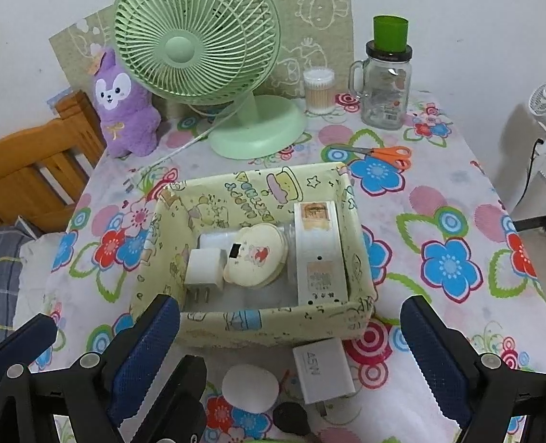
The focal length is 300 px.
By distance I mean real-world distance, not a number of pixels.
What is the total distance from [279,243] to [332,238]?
5.4 cm

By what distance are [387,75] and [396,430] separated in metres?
0.445

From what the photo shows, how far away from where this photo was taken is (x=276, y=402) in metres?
0.246

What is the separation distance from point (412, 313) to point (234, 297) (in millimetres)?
240

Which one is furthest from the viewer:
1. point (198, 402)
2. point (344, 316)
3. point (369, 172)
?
point (369, 172)

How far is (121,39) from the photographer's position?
0.278 metres

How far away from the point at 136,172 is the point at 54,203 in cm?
50.5

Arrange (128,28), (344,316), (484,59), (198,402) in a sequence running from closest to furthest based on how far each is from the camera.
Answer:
(198,402) < (344,316) < (128,28) < (484,59)

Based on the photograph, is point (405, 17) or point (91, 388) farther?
point (405, 17)

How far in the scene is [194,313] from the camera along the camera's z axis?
0.695 ft

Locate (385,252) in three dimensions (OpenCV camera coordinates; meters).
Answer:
(0.129, 0.036, 0.321)

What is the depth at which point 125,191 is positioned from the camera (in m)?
0.469

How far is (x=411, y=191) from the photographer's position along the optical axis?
367mm

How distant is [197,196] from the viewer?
0.316 metres

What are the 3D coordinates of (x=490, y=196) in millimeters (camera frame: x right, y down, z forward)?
(308, -35, 338)

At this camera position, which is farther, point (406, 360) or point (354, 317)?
point (406, 360)

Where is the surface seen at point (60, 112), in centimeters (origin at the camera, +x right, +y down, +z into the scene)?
(-46.6, -23.3, 49.1)

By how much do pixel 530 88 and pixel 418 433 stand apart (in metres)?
0.784

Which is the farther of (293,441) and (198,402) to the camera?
(293,441)

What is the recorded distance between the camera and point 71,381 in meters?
0.059

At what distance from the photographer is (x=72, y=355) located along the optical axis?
29.9cm

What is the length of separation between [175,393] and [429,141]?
0.480 meters

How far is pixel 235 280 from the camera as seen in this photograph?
0.308m
